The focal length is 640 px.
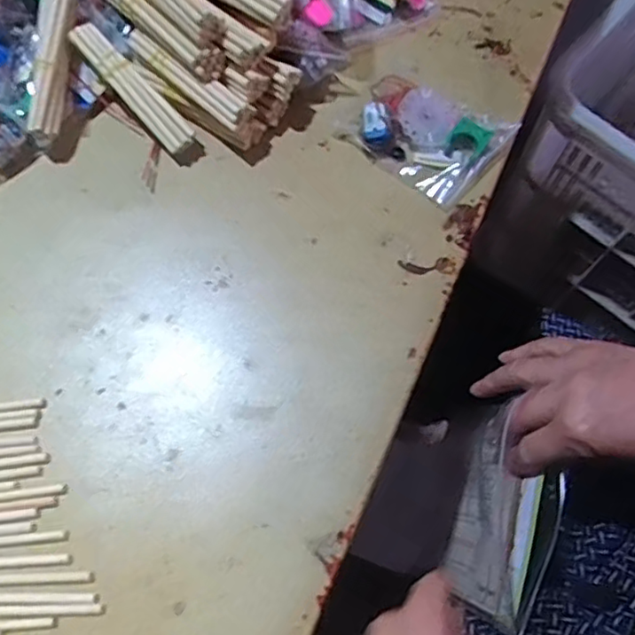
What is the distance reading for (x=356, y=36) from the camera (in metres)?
0.46

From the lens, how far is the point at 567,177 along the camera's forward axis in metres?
0.62

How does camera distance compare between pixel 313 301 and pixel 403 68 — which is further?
pixel 403 68

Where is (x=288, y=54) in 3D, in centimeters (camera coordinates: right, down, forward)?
(-1.9, -17.3, 41.9)

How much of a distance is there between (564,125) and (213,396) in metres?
0.41

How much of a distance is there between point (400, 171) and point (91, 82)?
217 millimetres

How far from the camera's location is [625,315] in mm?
716

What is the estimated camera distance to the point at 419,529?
106.1 centimetres

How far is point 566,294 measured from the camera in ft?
2.47

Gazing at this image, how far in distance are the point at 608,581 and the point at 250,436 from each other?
0.26m

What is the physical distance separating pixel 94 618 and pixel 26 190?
0.881 feet

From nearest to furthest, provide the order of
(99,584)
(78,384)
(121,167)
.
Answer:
(99,584) → (78,384) → (121,167)

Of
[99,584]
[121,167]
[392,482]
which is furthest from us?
[392,482]

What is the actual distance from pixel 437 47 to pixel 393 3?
0.148ft

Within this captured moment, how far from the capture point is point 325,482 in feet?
1.15

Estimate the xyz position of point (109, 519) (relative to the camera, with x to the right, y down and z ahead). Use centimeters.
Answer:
(-11.3, 11.0, 34.7)

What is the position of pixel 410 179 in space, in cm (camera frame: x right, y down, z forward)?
(6.0, -8.9, 41.2)

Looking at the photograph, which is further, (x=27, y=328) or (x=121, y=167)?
(x=121, y=167)

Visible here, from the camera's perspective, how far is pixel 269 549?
34.0cm

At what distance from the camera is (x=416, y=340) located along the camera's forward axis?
379mm

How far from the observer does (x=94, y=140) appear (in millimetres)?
433

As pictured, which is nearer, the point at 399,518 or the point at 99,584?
the point at 99,584

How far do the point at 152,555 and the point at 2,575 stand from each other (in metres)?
0.08
